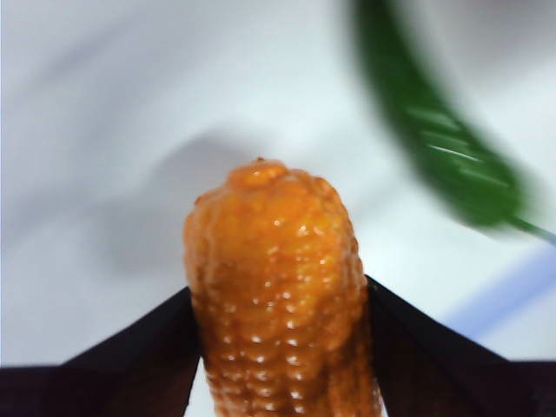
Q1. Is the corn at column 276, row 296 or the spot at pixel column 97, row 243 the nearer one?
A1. the corn at column 276, row 296

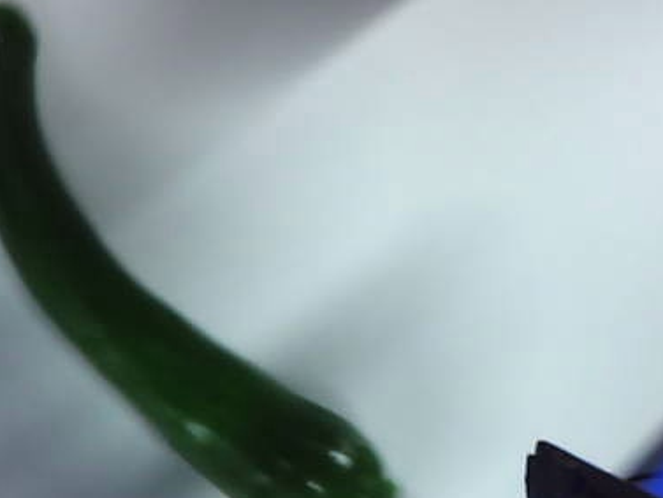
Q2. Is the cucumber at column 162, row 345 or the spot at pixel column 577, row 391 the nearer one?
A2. the cucumber at column 162, row 345

